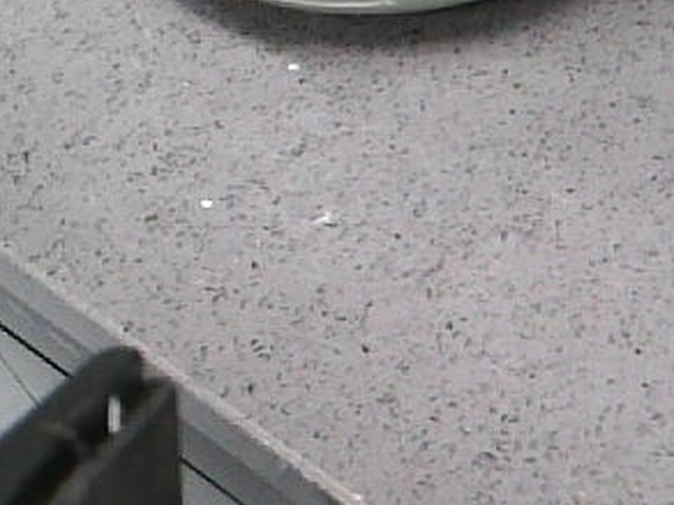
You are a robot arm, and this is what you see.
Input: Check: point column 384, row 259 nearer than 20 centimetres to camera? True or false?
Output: False
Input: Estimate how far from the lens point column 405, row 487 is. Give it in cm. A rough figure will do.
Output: Roughly 32 centimetres
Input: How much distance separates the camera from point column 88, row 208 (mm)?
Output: Roughly 385 millimetres
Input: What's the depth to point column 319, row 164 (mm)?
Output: Roughly 384 millimetres
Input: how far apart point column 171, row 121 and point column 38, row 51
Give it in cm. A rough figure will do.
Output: Roughly 6 centimetres
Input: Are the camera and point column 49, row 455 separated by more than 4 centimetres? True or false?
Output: True
